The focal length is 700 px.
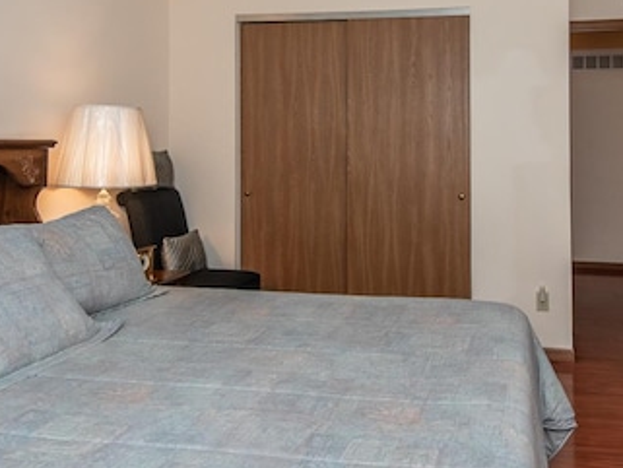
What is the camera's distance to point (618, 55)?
22.6 ft

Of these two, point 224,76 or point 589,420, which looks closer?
point 589,420

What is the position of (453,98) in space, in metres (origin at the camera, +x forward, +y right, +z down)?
(4.18, 0.86, -0.83)

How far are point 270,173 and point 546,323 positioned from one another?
6.29ft

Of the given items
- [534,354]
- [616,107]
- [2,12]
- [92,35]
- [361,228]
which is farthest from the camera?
[616,107]

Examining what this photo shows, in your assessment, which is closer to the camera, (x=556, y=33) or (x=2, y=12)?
(x=2, y=12)

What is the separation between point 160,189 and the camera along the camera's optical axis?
4149 millimetres

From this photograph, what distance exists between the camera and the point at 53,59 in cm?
331

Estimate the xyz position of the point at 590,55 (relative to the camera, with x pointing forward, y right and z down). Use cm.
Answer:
(693, 283, -181)

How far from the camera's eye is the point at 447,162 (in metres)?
4.22

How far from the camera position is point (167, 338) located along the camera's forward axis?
207cm

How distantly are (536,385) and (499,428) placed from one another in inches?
26.6

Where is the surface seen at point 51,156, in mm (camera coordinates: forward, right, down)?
(3447, -1290, -389)

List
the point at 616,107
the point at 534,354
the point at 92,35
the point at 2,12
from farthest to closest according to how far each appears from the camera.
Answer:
1. the point at 616,107
2. the point at 92,35
3. the point at 2,12
4. the point at 534,354

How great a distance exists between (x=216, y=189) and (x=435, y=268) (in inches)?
58.5

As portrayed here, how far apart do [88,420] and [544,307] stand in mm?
3283

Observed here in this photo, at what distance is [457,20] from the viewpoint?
4131mm

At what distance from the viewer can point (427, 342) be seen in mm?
1999

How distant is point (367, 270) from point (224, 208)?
1.01 meters

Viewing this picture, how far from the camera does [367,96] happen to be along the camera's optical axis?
4298 mm

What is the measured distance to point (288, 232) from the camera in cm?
453

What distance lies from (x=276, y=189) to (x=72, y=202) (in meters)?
1.36

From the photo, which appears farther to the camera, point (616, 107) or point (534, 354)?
point (616, 107)
